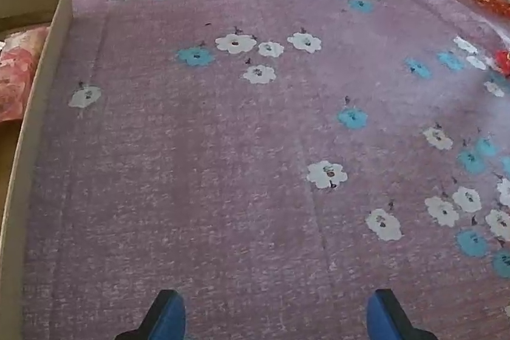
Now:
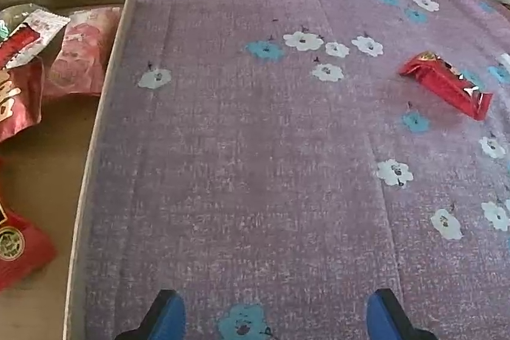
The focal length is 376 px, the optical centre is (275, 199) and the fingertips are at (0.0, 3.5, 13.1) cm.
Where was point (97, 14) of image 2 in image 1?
[30, 36]
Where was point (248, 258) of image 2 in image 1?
[171, 274]
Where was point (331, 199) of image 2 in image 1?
[257, 207]
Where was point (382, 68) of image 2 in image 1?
[319, 64]
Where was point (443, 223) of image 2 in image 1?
[380, 223]
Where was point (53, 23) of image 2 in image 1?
out of view
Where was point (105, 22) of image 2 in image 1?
[37, 44]
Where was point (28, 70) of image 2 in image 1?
out of view
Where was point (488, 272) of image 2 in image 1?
[432, 272]
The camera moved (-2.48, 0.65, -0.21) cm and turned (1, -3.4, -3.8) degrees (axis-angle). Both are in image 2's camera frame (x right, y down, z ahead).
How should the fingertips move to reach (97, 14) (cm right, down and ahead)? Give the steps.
Match in image 1: (30, 36)
Lens distortion: too large to triangulate
Depth ~ 19.7 cm
Right of the camera ~ -11.2 cm
Down from the camera ~ -11.7 cm
From the fingertips = (right, down, depth) - fingertips = (-11.2, -11.7, 19.7) - (0.0, 3.5, 13.1) = (-11.2, -15.2, 6.6) cm
Is that point where the fingertips would close? no
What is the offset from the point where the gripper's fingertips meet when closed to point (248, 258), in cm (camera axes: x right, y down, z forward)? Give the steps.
Match in image 1: (171, 274)
Lens distortion: small
Corrected for the turn = (171, 274) rotated by (-1, 3.4, 3.8) degrees = (189, 273)
Shift in x = 189 - 248 = -59 px
Pixels from centre = 189 - 275 = -86 px
Depth = (focal length * move right - pixels from centre * move ahead) / shift = (376 * (-2.48) - (-86) * (-0.21)) / (-59) = (-932.48 - 18.06) / (-59) = -950.54 / (-59) = 16.1 cm
Right of the camera = (x - centre x) * depth / focal length = (248 - 275) * 16.1 / 376 = -1.2 cm
Down from the camera = (y - centre y) * depth / focal length = (258 - 199) * 16.1 / 376 = 2.5 cm
From the fingertips = (right, down, depth) - fingertips = (-1.2, 2.5, 16.1) - (0.0, 3.5, 13.1) = (-1.2, -1.0, 3.0) cm
Is that point where the fingertips would close? no
